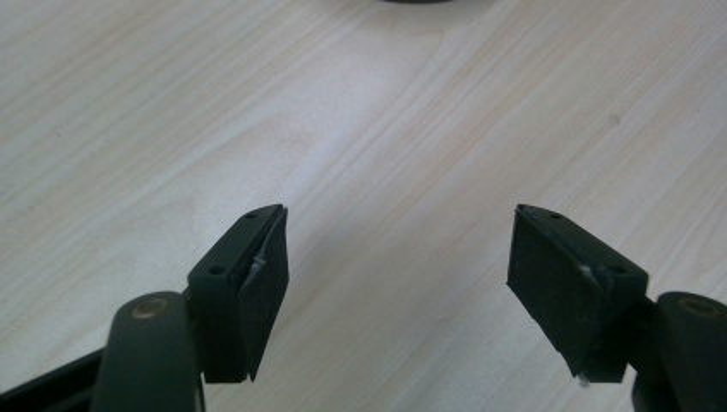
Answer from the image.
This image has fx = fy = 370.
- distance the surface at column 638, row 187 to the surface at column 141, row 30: 23.4 cm.
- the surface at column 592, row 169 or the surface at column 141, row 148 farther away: The surface at column 592, row 169.
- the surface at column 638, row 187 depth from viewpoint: 17.7 cm.
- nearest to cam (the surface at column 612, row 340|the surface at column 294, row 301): The surface at column 612, row 340.
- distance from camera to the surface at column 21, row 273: 13.8 cm.
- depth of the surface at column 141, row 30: 15.2 cm.
